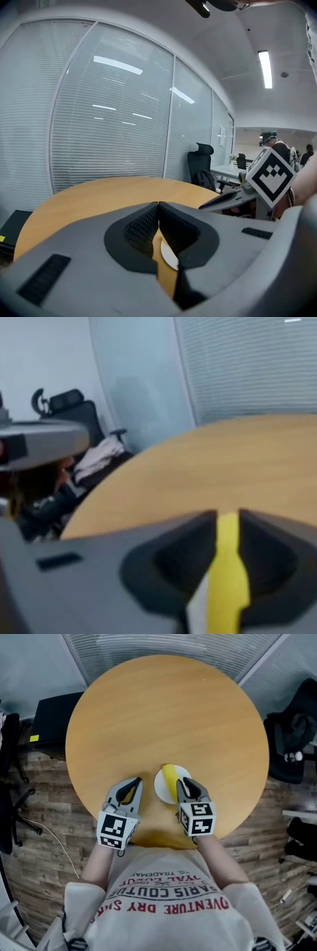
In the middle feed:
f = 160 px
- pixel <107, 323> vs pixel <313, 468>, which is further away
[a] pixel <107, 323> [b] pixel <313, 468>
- [a]
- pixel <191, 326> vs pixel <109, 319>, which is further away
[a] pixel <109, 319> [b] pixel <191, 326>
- [a]
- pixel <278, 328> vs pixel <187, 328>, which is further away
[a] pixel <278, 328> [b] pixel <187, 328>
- [b]
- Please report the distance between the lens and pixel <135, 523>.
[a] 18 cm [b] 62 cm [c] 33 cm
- [c]
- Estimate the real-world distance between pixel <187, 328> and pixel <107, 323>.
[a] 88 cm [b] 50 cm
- [a]
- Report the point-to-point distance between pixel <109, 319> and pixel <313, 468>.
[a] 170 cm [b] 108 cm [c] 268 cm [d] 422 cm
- [a]
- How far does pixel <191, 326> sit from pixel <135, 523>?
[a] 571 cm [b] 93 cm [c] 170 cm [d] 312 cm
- [b]
